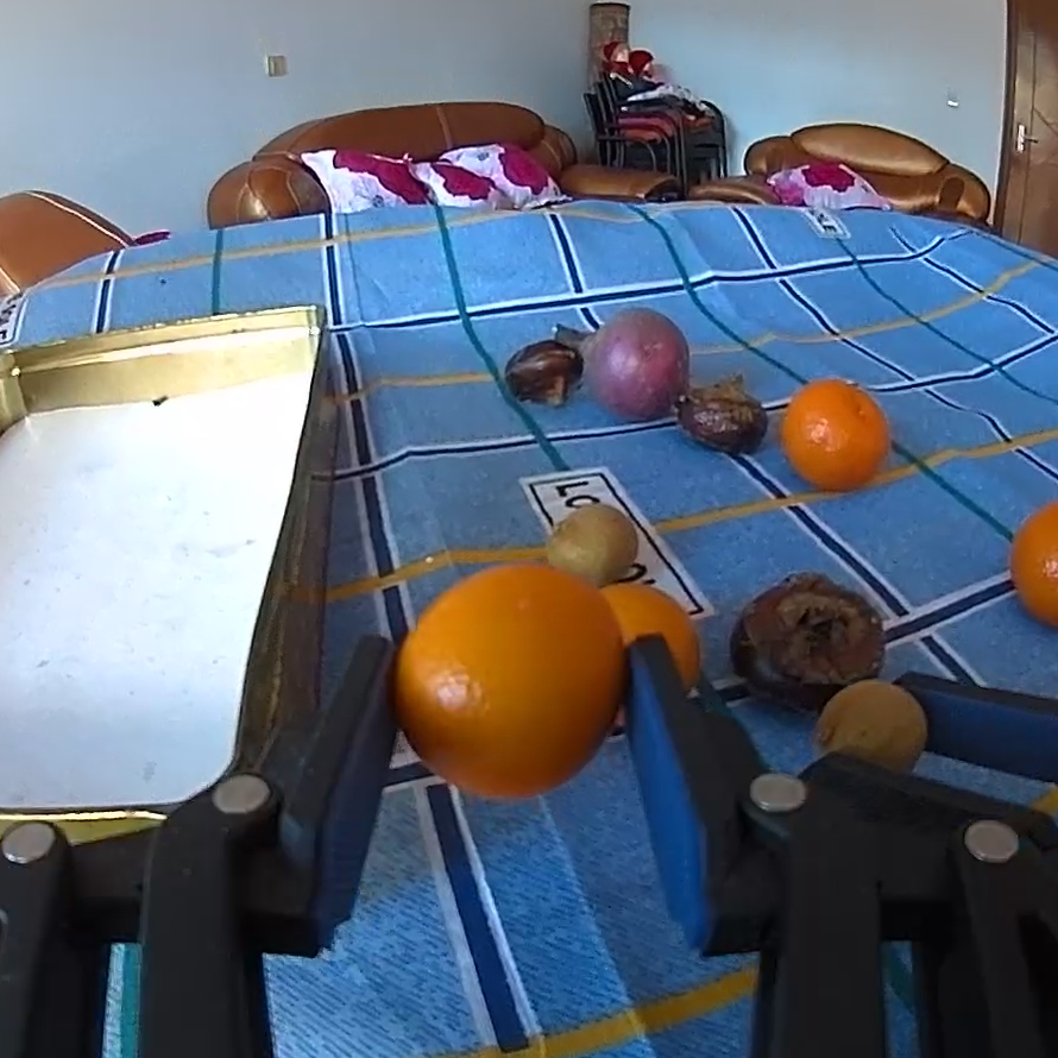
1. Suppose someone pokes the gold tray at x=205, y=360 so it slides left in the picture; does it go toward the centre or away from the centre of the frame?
Away from the centre.
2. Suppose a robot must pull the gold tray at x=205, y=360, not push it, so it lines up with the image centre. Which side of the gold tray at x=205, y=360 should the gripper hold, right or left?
Right.
